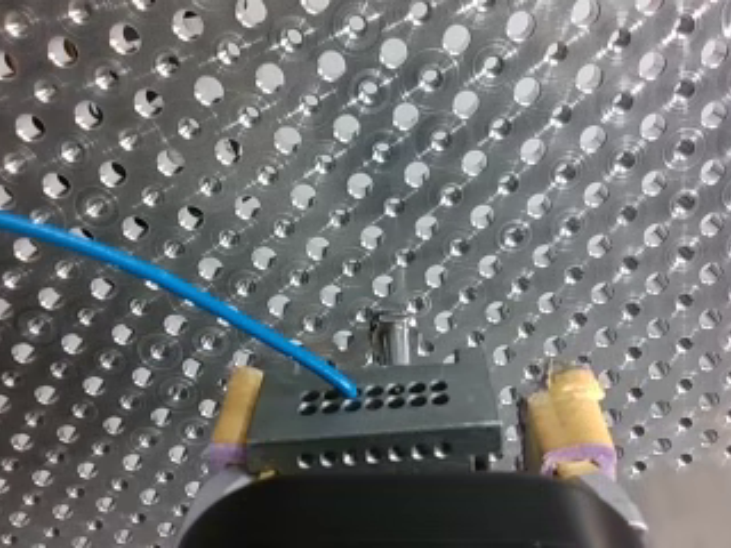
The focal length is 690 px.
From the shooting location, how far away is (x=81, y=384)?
272mm

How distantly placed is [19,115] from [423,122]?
0.419 feet

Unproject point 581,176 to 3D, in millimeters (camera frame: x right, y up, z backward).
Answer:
(73, 33, -230)

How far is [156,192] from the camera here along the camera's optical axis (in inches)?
9.35

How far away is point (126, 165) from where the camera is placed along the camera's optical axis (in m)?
0.232

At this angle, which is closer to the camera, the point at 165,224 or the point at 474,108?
the point at 474,108

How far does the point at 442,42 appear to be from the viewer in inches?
8.34

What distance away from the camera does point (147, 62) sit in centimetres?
21.7

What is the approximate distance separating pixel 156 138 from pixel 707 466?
0.832 feet

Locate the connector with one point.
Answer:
(375, 416)

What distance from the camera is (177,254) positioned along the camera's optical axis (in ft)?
0.807

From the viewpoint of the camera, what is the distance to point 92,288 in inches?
9.99

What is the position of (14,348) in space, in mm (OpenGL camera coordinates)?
(-131, -28, -265)

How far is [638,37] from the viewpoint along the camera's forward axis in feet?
0.688

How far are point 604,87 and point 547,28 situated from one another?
0.088ft

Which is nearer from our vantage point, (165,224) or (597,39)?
(597,39)

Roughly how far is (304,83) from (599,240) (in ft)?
0.375

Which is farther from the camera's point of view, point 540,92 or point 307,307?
point 307,307
